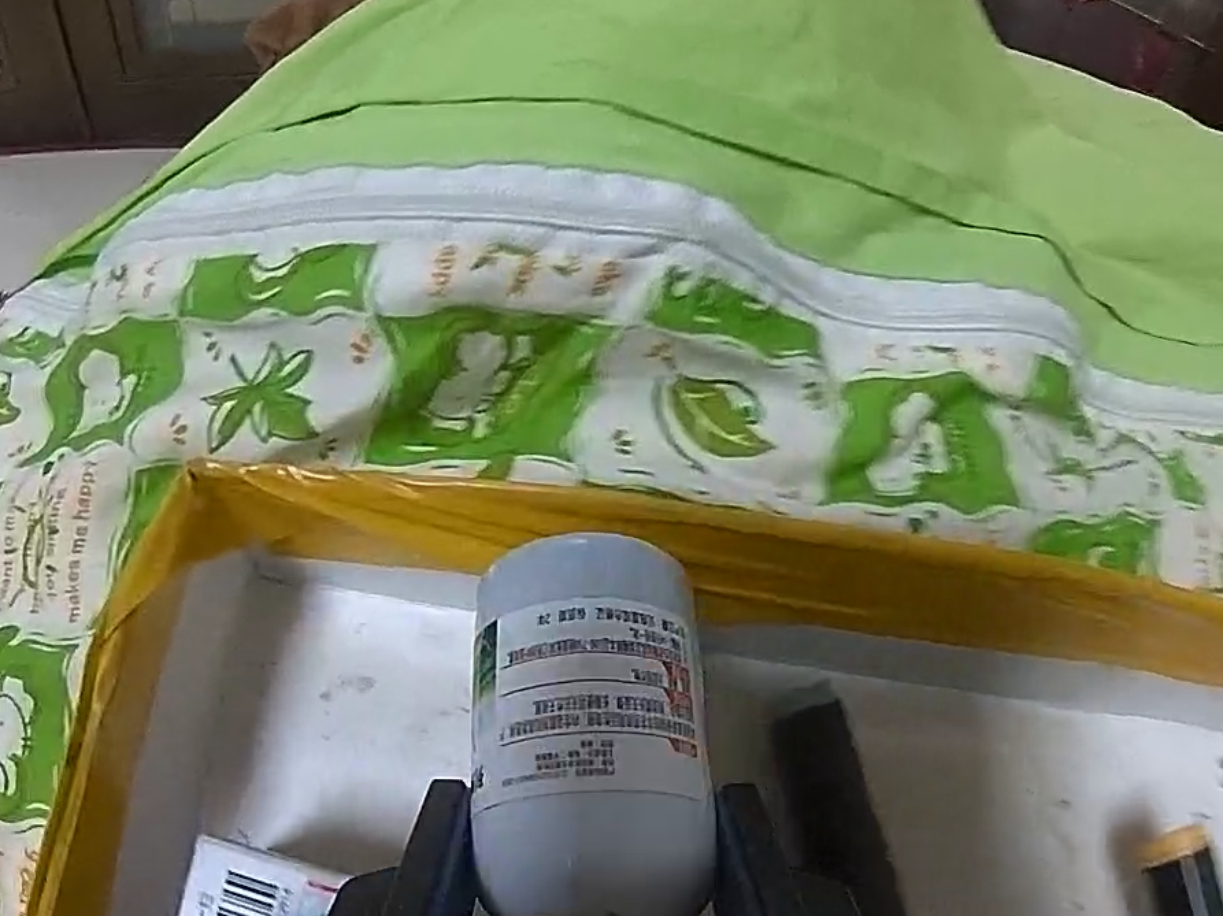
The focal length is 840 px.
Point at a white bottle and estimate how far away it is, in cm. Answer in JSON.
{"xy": [589, 730], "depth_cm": 10.4}
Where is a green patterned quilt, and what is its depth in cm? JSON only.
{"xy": [475, 236], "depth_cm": 14.5}
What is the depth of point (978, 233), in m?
0.180
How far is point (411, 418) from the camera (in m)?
0.160
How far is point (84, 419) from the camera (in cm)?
16.4
